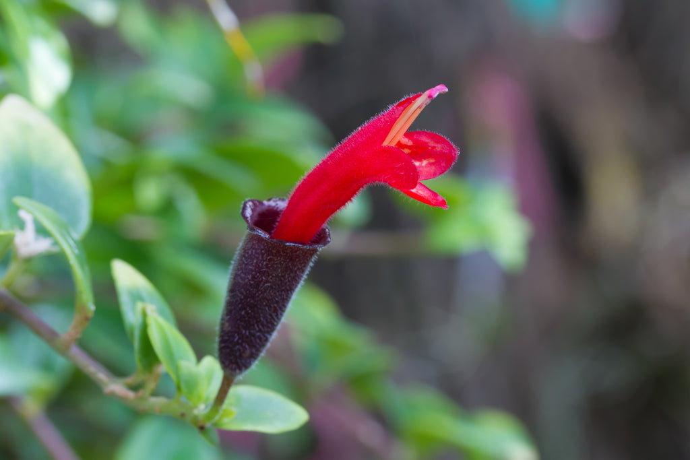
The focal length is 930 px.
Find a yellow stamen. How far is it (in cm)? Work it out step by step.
Position in the image: (412, 114)
Edge pixels: (383, 145), (439, 85)
Apparent size = √((439 − 383)² + (145 − 85)²) = 82 px
Physical size ≈ 1.2 cm
Depth = focal length × physical size / apparent size = 930 × 1.2 / 82 = 13.6 cm
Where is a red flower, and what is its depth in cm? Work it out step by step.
Position in the image: (370, 166)
Edge pixels: (271, 235), (447, 90)
Apparent size = √((447 − 271)² + (235 − 90)²) = 228 px
Physical size ≈ 3.4 cm
Depth = focal length × physical size / apparent size = 930 × 3.4 / 228 = 13.9 cm
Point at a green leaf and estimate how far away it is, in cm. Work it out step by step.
Position in the image: (65, 248)
Edge pixels: (23, 196), (94, 308)
Apparent size = √((94 − 23)² + (308 − 196)²) = 133 px
Physical size ≈ 2.0 cm
Depth = focal length × physical size / apparent size = 930 × 2.0 / 133 = 14.0 cm
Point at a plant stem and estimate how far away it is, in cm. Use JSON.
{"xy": [219, 400], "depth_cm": 13.7}
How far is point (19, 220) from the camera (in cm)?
15.0
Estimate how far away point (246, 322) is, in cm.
14.2
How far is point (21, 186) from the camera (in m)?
0.150
